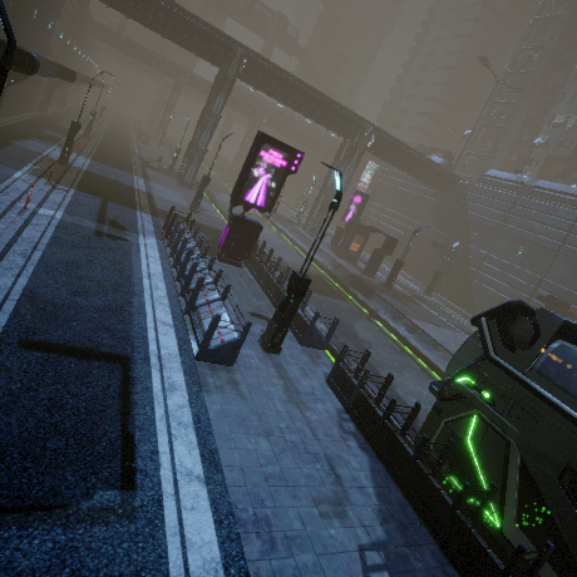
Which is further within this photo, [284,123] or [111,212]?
[284,123]

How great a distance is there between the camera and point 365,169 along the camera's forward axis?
5827 cm

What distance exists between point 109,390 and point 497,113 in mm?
63083

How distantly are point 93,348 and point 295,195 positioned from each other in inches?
2811

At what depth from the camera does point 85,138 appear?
35.1 m

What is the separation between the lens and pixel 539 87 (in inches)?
2021

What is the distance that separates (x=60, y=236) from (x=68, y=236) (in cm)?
28

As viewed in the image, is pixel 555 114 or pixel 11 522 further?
pixel 555 114

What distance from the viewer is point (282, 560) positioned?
247 inches

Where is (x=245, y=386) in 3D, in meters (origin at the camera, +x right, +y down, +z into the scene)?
(-1.00, 2.29, 9.98)

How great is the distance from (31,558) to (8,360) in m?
3.74

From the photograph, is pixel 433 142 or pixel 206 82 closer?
pixel 206 82

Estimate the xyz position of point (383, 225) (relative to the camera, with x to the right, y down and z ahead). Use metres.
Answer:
(12.60, -8.55, 51.66)

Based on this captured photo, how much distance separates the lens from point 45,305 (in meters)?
9.58

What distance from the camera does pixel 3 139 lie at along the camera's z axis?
22.0 meters

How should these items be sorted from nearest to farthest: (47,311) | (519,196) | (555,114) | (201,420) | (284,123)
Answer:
(201,420) → (47,311) → (519,196) → (555,114) → (284,123)

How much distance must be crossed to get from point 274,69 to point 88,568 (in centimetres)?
3498

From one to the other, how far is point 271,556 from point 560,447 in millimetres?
5619

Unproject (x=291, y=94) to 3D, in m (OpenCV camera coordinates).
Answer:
(0.32, -16.54, 32.60)

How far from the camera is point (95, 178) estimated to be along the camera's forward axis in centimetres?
2300

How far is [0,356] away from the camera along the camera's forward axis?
7569mm

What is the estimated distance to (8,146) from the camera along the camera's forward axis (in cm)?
2127

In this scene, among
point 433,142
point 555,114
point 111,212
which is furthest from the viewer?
point 433,142
